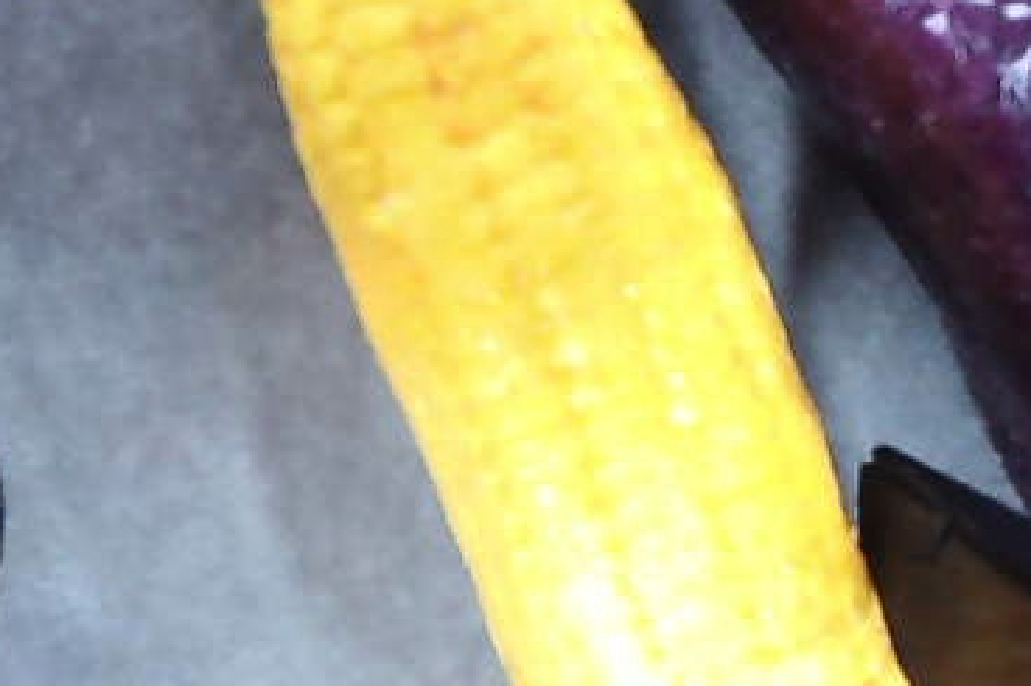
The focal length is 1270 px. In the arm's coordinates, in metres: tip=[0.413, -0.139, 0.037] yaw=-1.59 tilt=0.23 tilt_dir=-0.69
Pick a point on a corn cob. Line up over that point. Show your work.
Corn cob: pixel (584, 354)
Where the gripper would land: (409, 426)
Error right in the image ≈ 0.011 m
Error up in the image ≈ 0.020 m
Image right, in the arm's axes = (cos(yaw), sin(yaw)) = (cos(-1.59), sin(-1.59)) = (-0.019, -1.000)
Image up, in the arm's axes = (-sin(yaw), cos(yaw)) = (1.000, -0.019)
Move = error right · image right + error up · image up = 0.011 · (-0.019, -1.000) + 0.020 · (1.000, -0.019) = (0.020, -0.011) m
New position = tip + move = (0.413, -0.139) + (0.020, -0.011) = (0.433, -0.150) m
Distance to move = √(0.020² + (-0.011)²) = 0.023 m
Lined up already (within 0.02 m)? 0.023 ≥ 0.02, so no
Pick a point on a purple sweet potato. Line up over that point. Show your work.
Purple sweet potato: pixel (976, 43)
Where the gripper would land: (409, 426)
Error right in the image ≈ 0.047 m
Error up in the image ≈ 0.046 m
Image right, in the arm's axes = (cos(yaw), sin(yaw)) = (cos(-1.59), sin(-1.59)) = (-0.019, -1.000)
Image up, in the arm's axes = (-sin(yaw), cos(yaw)) = (1.000, -0.019)
Move = error right · image right + error up · image up = 0.047 · (-0.019, -1.000) + 0.046 · (1.000, -0.019) = (0.045, -0.048) m
New position = tip + move = (0.413, -0.139) + (0.045, -0.048) = (0.458, -0.187) m
Distance to move = √(0.045² + (-0.048)²) = 0.066 m
Lined up already (within 0.02 m)? 0.066 ≥ 0.02, so no
